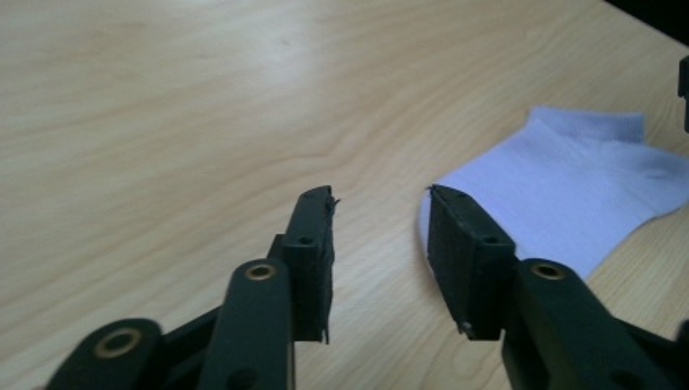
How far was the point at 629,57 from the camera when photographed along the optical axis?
0.29 metres

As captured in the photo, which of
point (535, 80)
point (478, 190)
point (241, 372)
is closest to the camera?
point (241, 372)

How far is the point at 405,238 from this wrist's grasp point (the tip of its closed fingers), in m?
0.07

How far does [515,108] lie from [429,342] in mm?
171

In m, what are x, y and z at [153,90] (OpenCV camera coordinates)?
(-0.112, -0.062, 0.206)

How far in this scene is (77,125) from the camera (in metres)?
0.18

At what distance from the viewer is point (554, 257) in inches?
6.89

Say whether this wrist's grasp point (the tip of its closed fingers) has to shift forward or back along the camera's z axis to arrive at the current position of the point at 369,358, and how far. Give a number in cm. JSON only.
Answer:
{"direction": "forward", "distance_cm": 2.8}

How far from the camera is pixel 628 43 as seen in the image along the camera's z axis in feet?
1.00

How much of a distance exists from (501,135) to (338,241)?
129mm

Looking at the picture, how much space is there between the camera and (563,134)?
0.726ft

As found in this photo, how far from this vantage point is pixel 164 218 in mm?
164

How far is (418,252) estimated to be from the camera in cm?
17.0

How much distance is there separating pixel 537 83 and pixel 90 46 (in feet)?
0.99

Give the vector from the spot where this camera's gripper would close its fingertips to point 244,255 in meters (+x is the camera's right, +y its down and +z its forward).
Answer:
(-0.055, 0.020, 0.045)

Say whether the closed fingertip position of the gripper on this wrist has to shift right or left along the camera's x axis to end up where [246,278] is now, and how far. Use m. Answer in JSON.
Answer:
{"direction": "left", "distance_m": 0.027}

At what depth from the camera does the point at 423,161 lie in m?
0.20

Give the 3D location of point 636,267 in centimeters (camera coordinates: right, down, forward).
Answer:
(15.0, 3.7, 18.0)

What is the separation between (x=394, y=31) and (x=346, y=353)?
23.1 centimetres

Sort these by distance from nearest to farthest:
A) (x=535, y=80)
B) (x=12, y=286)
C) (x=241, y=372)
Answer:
1. (x=241, y=372)
2. (x=12, y=286)
3. (x=535, y=80)

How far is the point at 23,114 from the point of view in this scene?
0.18 meters

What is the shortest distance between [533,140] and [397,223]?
0.358ft

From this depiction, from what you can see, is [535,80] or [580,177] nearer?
[580,177]

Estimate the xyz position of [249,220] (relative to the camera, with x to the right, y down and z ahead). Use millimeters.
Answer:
(-45, 12, 168)

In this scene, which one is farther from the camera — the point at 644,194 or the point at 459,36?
the point at 459,36

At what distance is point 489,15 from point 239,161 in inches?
10.01

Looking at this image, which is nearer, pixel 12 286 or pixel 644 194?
pixel 12 286
